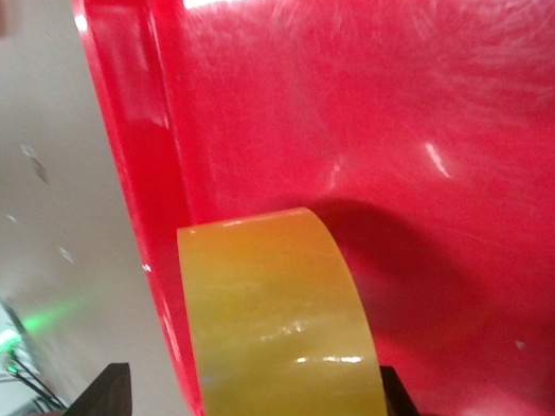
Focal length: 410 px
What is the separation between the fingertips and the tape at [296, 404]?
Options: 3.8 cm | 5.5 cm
5.5 cm
